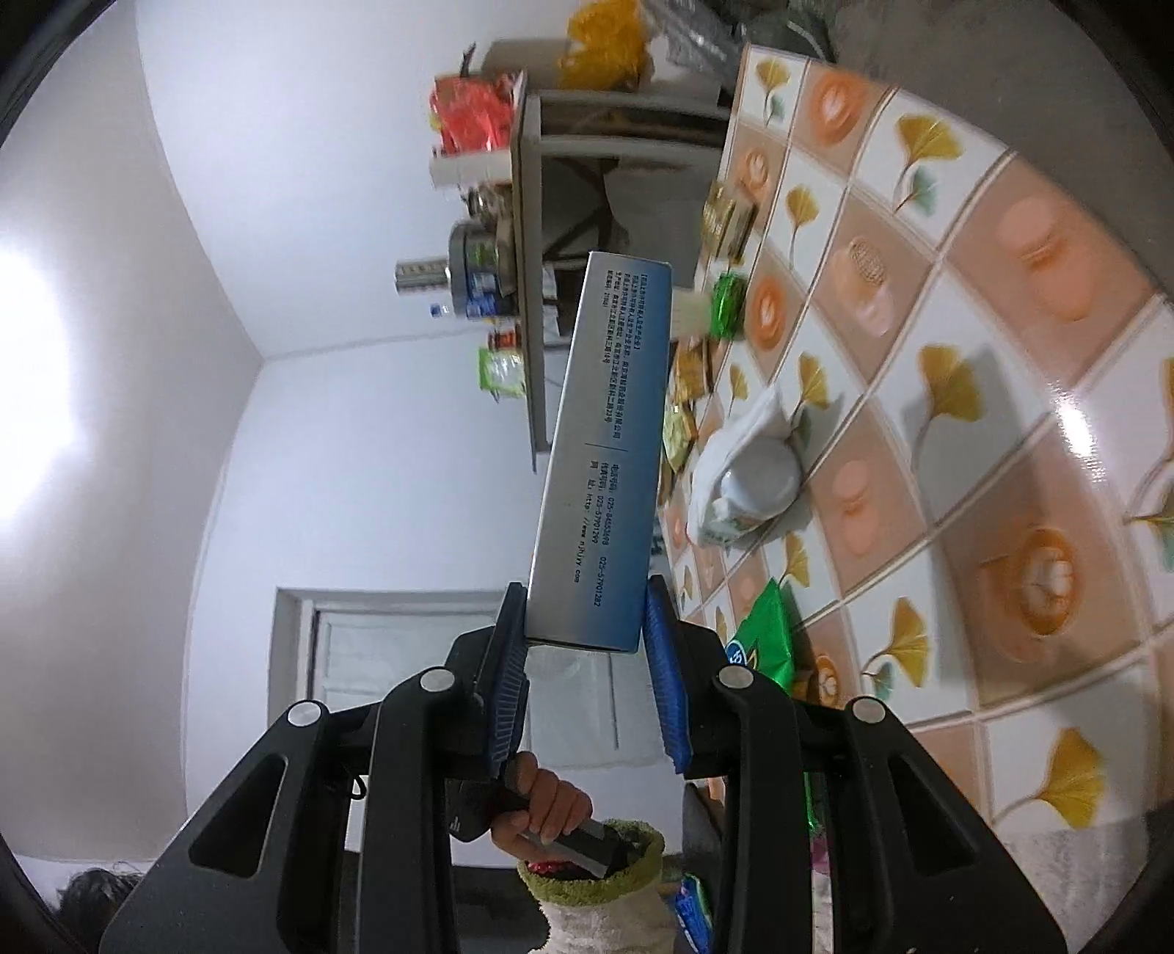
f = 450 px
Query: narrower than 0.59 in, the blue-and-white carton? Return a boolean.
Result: false
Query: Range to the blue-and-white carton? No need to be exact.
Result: ~4 in
